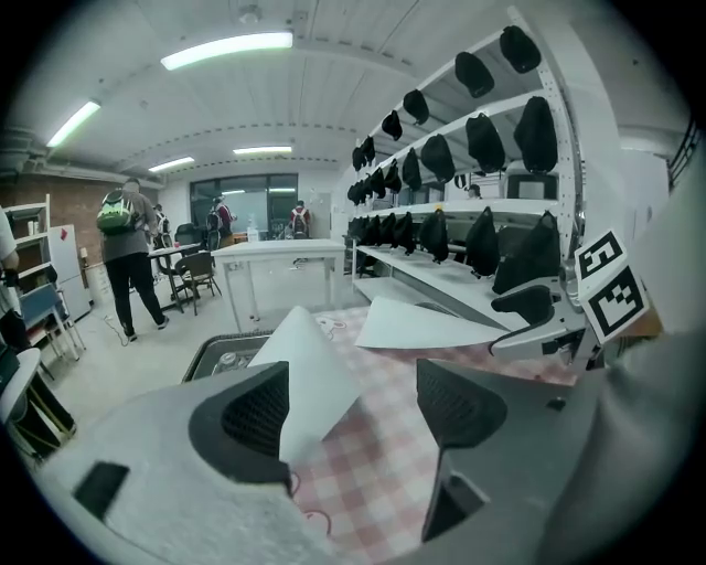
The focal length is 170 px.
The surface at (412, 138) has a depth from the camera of 1.25 meters.
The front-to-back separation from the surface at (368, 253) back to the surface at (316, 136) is 0.91 meters.
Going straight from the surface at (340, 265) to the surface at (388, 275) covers 1.51 meters.
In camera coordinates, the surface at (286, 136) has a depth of 2.45 meters.
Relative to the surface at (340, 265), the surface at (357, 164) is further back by 0.56 meters.
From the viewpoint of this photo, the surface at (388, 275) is 2.45 meters away.
